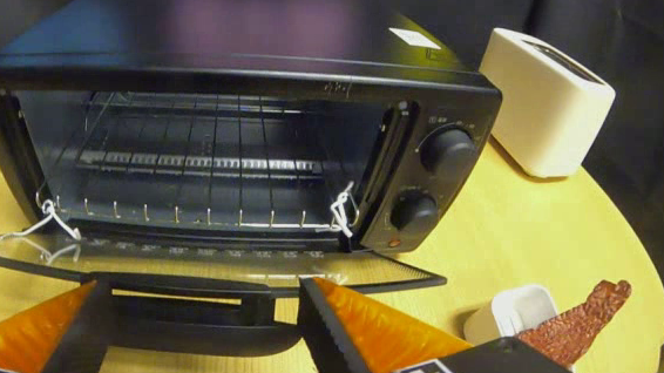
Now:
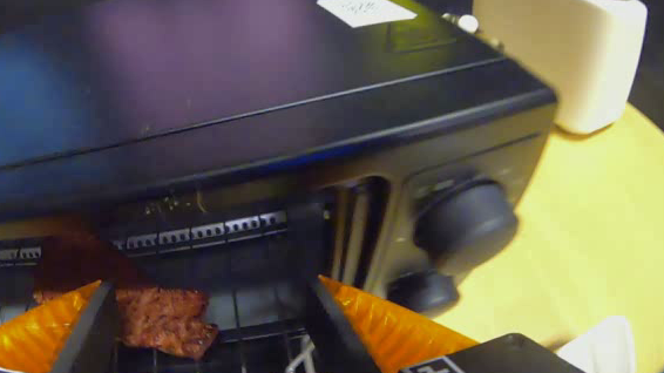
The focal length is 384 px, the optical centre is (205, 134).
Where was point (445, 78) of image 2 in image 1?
[442, 73]
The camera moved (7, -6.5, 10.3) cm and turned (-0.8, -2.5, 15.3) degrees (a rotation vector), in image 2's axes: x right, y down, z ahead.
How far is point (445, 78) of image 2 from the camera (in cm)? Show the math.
In image 1: (442, 73)
Lens distortion: too large to triangulate
Depth by eye: about 9.0 cm
